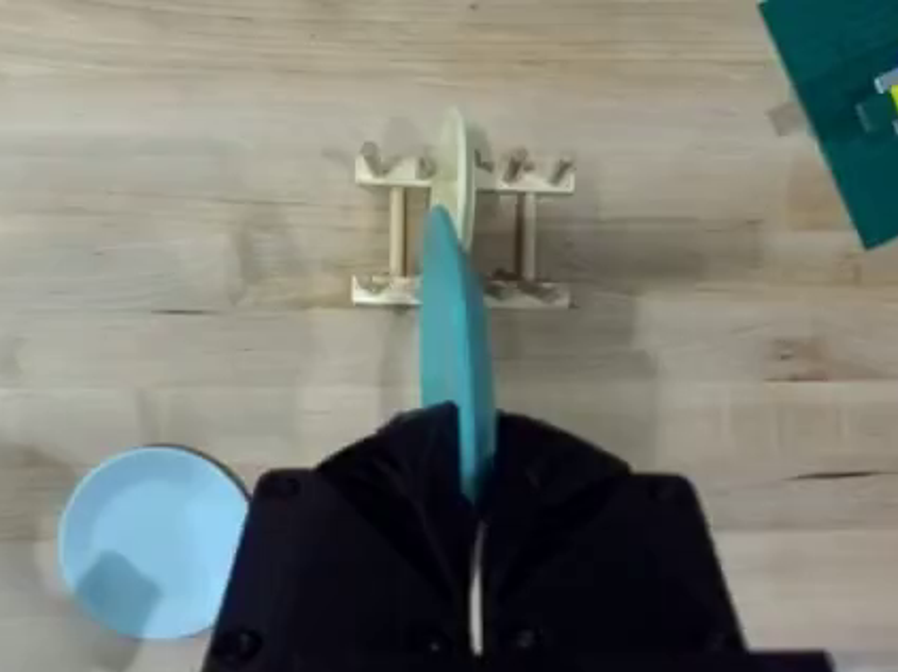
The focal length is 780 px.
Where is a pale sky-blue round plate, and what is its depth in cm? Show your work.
Position in the image: (152, 522)
Edge pixels: (122, 631), (173, 447)
Span in pixels = sqrt((173 - 122)^2 + (631 - 447)^2) = 191 px
True span ≈ 11.5 cm
Distance = focal length * true span / span in pixels = 780 * 11.5 / 191 = 47.0 cm
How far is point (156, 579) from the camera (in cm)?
46.1
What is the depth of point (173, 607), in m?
0.46
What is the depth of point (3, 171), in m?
0.45
